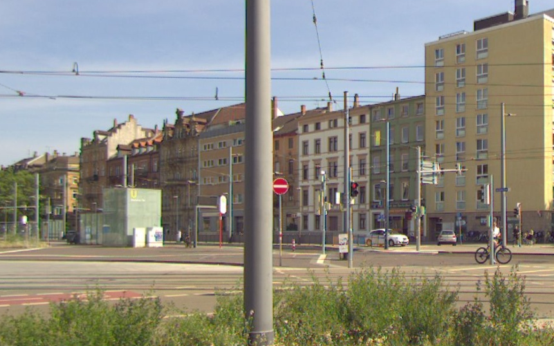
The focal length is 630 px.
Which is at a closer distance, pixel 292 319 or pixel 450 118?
pixel 292 319

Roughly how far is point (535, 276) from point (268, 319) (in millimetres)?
11413

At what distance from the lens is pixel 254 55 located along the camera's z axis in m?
6.42

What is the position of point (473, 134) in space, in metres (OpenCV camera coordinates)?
(22.00, -4.20, 68.87)

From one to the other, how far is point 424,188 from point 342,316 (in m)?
68.1

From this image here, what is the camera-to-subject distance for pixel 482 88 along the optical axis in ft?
226

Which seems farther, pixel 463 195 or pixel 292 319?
pixel 463 195

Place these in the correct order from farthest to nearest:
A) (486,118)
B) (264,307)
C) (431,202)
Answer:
1. (431,202)
2. (486,118)
3. (264,307)

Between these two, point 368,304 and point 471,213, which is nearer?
point 368,304

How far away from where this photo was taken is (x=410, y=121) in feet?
250

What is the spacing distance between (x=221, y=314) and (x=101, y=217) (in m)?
44.2

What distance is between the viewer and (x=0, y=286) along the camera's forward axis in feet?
51.8

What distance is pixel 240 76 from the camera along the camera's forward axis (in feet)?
20.9

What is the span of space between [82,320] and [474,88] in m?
68.0

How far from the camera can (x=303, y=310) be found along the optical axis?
707 centimetres

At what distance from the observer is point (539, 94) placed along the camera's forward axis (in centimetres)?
6256

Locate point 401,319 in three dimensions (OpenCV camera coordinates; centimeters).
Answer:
(151, 171, 749)

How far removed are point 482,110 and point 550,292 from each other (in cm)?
5911

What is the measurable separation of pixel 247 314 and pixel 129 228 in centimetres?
4361

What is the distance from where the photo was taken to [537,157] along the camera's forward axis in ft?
204

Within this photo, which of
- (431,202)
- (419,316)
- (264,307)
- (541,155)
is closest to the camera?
(419,316)

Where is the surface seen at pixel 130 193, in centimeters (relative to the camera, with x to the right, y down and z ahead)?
(-1051, 153, 4878)

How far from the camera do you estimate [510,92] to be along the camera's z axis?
65.3 meters
